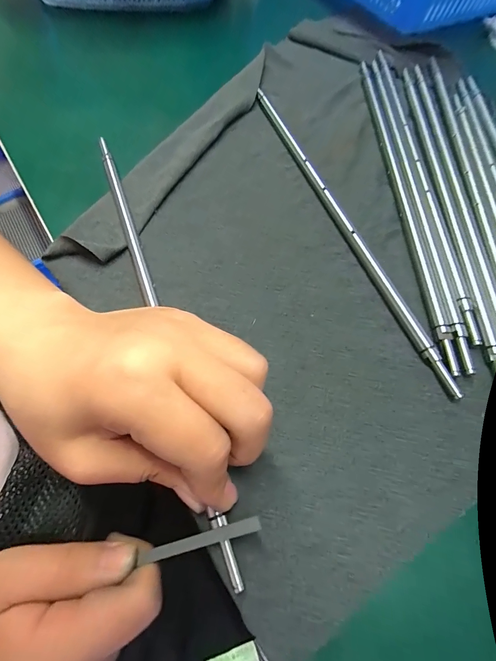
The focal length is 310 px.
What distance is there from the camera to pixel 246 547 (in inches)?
5.18

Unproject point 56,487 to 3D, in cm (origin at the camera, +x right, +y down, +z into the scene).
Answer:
(-13.0, 10.6, 21.3)

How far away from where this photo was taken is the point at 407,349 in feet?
0.549

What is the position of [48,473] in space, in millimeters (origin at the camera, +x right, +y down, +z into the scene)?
(-136, 97, 214)

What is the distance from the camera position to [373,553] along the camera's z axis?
0.427 ft

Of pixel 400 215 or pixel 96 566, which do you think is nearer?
pixel 96 566

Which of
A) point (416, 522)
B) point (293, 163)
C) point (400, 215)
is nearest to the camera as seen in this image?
point (416, 522)

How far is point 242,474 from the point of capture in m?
0.144

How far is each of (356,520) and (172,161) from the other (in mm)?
246

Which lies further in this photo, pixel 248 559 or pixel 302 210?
pixel 302 210

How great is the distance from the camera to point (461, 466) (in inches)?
5.65

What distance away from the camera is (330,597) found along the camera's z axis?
12.4cm

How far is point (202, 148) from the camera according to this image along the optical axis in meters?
0.238

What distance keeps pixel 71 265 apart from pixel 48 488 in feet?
0.490

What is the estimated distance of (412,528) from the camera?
0.133 metres

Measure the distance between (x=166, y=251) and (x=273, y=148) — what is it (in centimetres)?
12.1

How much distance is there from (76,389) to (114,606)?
91 mm

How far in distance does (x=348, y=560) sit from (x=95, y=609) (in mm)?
102

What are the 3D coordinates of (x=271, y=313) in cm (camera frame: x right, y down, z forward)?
(1.3, -1.0, 18.0)

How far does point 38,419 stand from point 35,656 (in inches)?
3.43

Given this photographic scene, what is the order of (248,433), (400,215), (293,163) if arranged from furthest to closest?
1. (293,163)
2. (400,215)
3. (248,433)

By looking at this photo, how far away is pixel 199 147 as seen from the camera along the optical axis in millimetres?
237

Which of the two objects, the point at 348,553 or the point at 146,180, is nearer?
the point at 348,553
